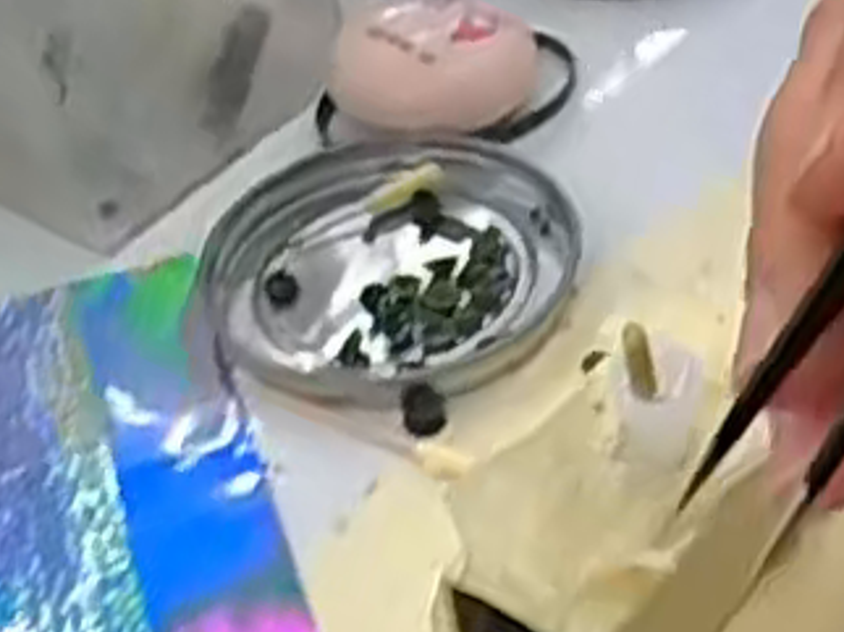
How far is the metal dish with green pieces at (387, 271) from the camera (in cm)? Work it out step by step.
Opposite edges: (198, 274), (579, 274)
Physical size ≈ 8.2 cm
Size in the image = 579 - 198 = 381 px
Focal length ≈ 1570 px
Depth = focal length * physical size / size in the image = 1570 * 8.2 / 381 = 33.8 cm
